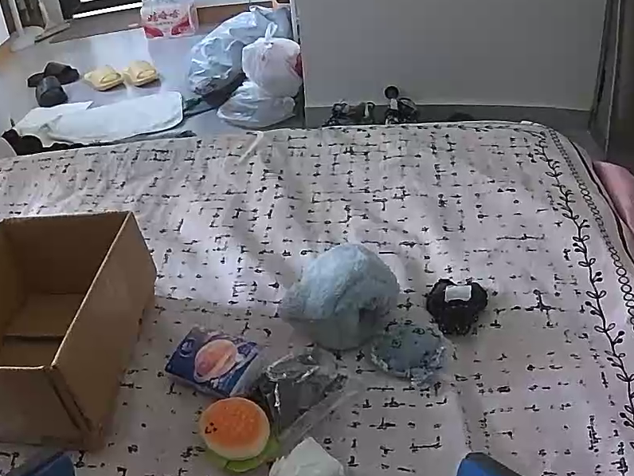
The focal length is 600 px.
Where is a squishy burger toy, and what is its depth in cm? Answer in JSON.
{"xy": [236, 429], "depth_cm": 40.8}
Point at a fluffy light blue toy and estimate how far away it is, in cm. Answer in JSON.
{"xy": [346, 289], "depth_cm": 45.6}
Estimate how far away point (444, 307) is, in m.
0.501
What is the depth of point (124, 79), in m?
2.146
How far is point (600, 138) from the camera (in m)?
1.475
